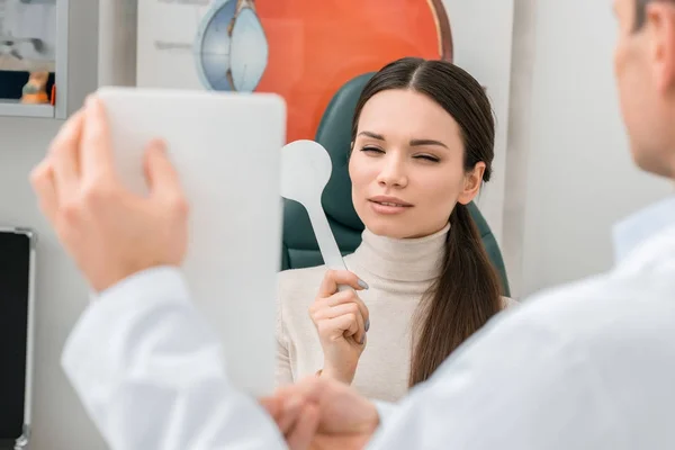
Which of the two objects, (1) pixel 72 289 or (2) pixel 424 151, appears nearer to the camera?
(2) pixel 424 151

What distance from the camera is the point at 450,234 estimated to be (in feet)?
4.40

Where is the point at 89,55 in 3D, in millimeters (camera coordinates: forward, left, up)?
(1801, 525, 358)

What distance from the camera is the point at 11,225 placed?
1.84m

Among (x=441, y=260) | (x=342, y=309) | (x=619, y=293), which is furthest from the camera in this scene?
(x=441, y=260)

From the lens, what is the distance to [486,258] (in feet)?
4.43

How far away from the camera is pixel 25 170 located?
1836mm

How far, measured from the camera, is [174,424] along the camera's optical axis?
429 millimetres

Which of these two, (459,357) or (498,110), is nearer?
(459,357)

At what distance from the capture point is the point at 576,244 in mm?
2045

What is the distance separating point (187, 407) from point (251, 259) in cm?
11

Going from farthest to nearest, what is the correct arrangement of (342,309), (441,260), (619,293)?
(441,260), (342,309), (619,293)

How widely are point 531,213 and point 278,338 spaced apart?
95cm

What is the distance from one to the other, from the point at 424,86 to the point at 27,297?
1.01 meters

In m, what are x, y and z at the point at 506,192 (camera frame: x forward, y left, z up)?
(2.05, -0.41, 0.08)

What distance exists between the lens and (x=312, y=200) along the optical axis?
1.20m

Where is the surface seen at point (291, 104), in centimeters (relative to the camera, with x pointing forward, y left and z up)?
(186, 10, 26)

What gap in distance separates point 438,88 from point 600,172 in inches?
33.8

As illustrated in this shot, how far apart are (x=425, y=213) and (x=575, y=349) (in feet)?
2.84

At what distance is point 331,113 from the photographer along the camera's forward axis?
1.69 m

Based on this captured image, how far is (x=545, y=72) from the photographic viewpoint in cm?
201

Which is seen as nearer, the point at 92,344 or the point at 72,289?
the point at 92,344

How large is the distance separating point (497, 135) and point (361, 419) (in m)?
1.43
